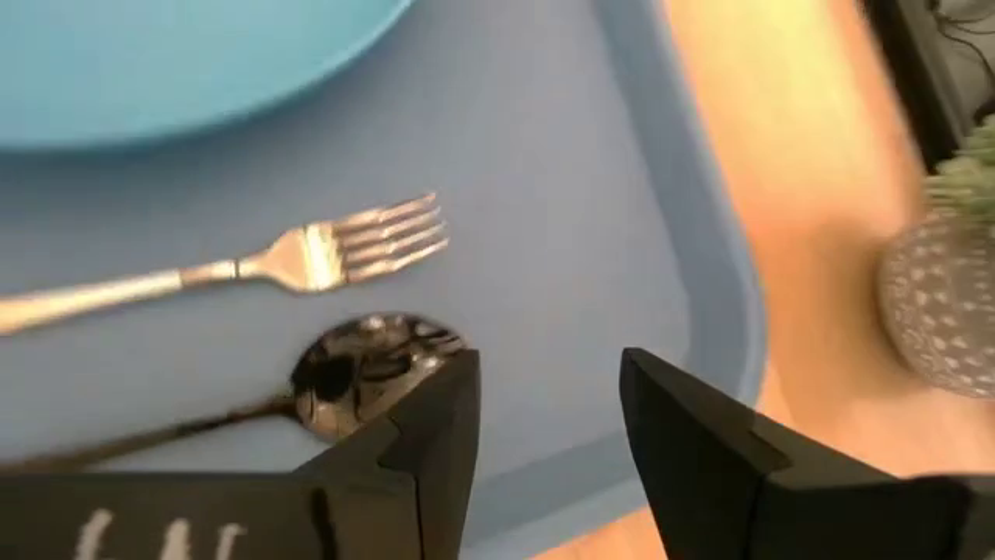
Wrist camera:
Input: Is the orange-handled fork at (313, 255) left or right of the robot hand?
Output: left
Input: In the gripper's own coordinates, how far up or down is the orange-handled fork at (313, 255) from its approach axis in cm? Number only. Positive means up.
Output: +0.7
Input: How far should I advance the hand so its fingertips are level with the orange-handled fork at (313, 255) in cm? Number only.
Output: 5.7
